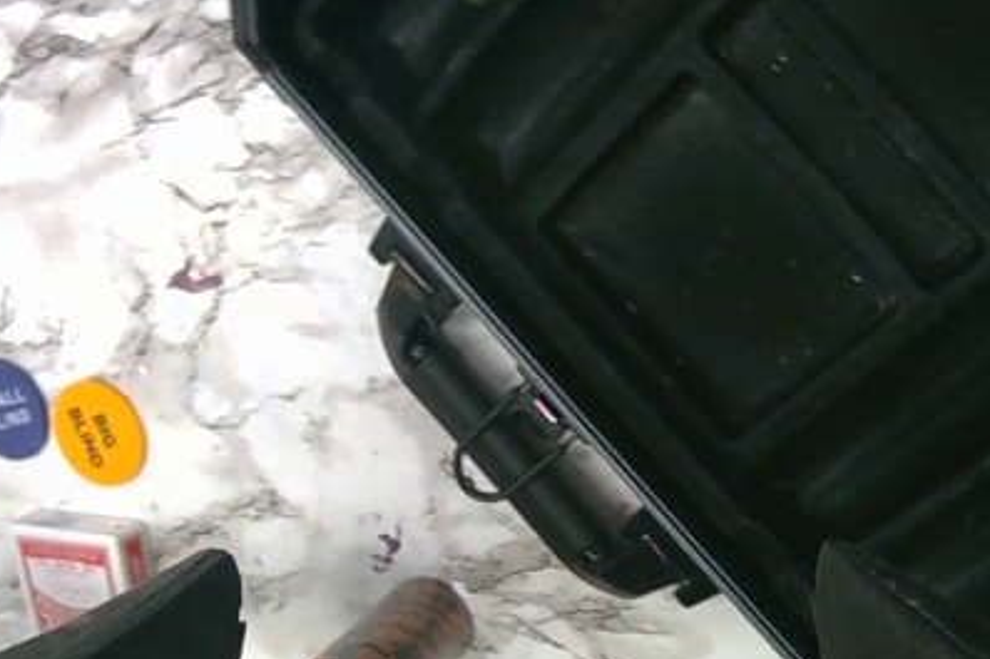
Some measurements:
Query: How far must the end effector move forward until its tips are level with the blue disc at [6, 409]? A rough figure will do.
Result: ~22 cm
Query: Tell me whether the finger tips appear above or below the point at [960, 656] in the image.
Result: above
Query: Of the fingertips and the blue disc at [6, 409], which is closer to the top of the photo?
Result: the blue disc at [6, 409]
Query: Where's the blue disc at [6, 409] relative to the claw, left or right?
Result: left
